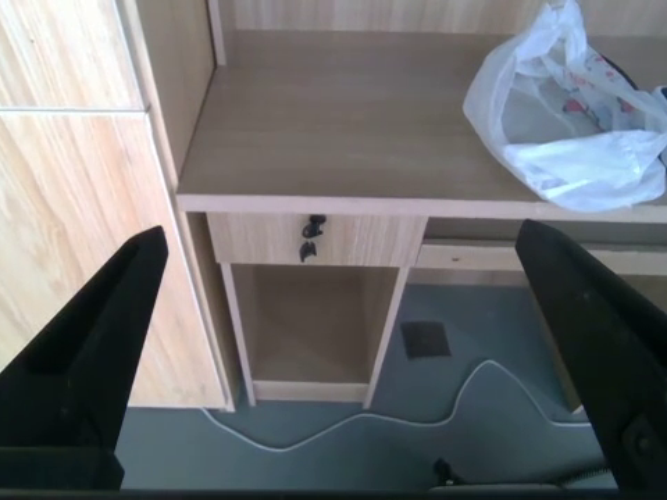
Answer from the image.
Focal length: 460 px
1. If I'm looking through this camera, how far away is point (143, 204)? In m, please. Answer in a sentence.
It's 0.543 meters away.
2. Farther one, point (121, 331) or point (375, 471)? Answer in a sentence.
Point (375, 471) is more distant.
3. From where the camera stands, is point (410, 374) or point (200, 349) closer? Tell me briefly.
Going with point (200, 349).
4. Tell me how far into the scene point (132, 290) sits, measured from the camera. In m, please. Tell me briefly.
0.106 meters or so.
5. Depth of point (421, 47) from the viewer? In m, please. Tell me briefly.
0.814 meters, roughly.
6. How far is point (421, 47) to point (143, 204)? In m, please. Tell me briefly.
About 0.555 meters.
